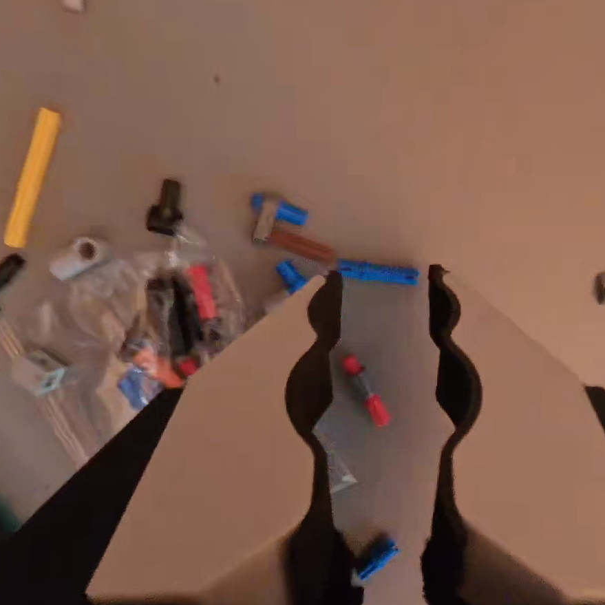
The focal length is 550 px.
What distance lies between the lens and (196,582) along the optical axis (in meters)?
0.065

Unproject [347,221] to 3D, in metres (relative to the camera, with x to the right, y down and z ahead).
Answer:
(0.015, -0.023, 0.165)

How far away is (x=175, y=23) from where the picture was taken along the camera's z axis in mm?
164

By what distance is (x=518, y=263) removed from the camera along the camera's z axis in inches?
6.30

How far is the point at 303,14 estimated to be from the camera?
0.160 meters

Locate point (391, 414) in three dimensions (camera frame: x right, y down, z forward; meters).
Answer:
(0.030, 0.036, 0.170)

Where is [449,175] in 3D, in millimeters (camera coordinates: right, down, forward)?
(45, -37, 160)

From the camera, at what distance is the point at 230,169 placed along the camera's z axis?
0.549ft

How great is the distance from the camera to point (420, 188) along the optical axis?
0.529ft

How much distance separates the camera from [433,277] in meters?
0.128

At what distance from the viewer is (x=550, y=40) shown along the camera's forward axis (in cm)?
15.2

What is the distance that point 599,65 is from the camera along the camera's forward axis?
15.1 cm
